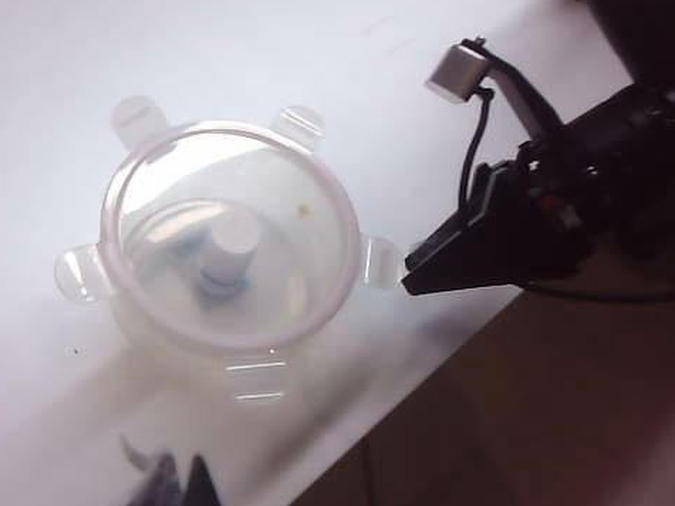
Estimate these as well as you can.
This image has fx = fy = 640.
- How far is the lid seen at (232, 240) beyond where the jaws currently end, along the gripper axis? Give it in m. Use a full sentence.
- In the gripper's forward direction, the gap from the tips to the lid seen at (232, 240) measures 0.264 m.
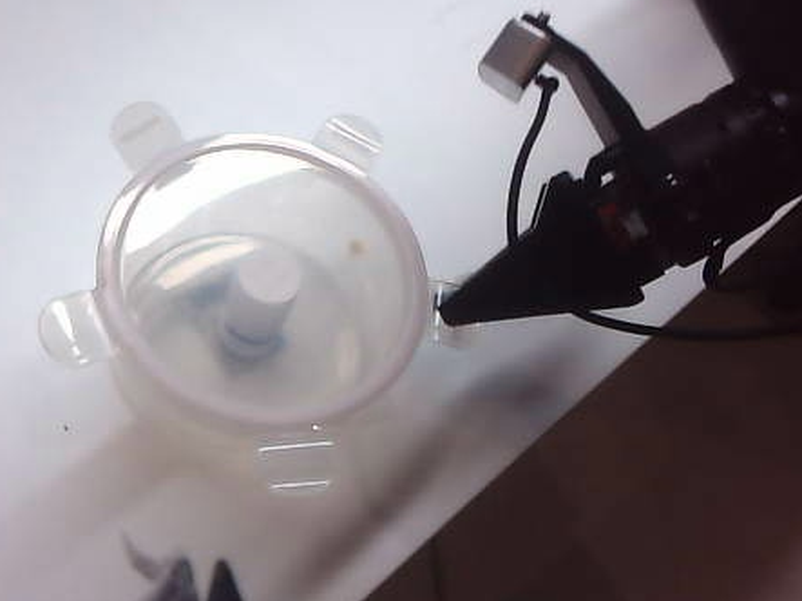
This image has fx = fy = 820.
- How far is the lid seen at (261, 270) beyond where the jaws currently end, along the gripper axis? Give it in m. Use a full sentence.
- In the gripper's forward direction, the gap from the tips to the lid seen at (261, 270) measures 0.284 m.
